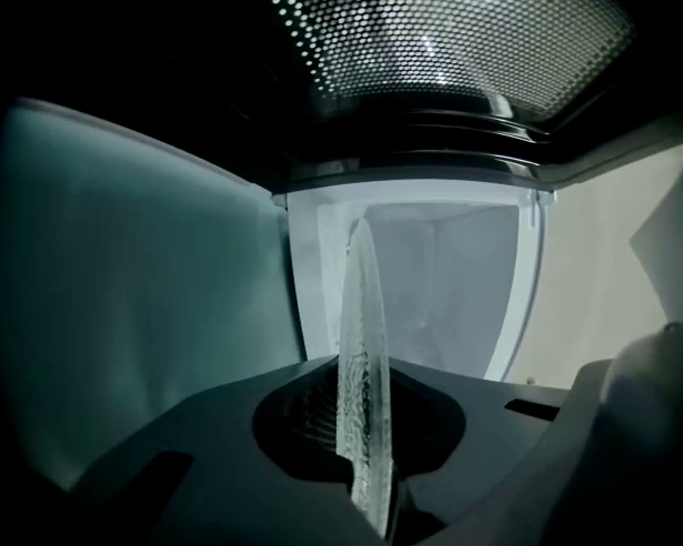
[INFO] nearest to cam (the spot at x=297, y=319|the spot at x=425, y=219): The spot at x=297, y=319.
[INFO] straight-line distance the spot at x=263, y=260 to the spot at x=388, y=272: 29.2 cm.
[INFO] depth of the spot at x=227, y=295: 10.3 cm.
